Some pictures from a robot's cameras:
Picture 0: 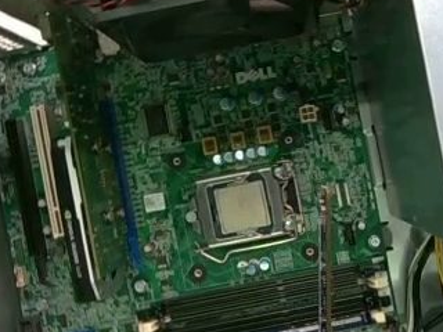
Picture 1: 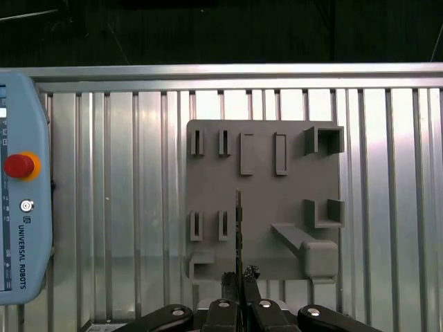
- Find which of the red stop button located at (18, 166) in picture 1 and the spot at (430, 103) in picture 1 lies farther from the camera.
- The spot at (430, 103) in picture 1 is more distant.
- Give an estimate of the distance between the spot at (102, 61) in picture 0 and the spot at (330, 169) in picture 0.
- roughly 16.6cm
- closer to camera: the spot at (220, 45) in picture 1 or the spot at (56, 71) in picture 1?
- Closer: the spot at (56, 71) in picture 1
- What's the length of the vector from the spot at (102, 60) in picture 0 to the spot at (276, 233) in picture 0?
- The distance is about 16.1cm.
